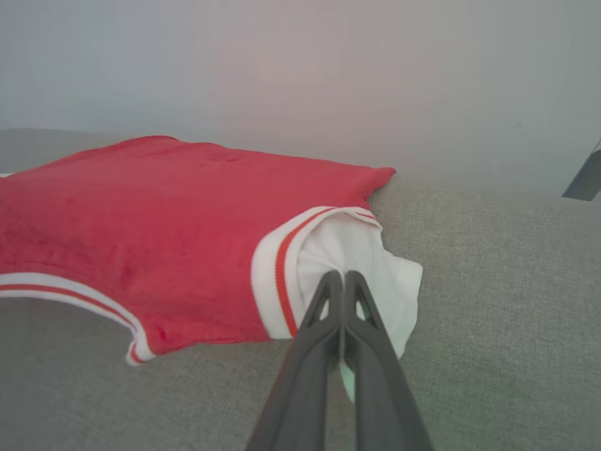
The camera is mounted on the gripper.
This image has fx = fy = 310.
### Tell me the distance from the camera to the grey post at pixel (593, 172). (Unit: centimeters) Answer in JSON.
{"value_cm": 38.5}

### What depth does the camera see the surface at (226, 139) at, in centimeters? Answer in JSON.
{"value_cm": 55.9}

### How far is the surface at (25, 83) from where the picture was taken, in centimeters? Answer in JSON.
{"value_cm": 61.9}

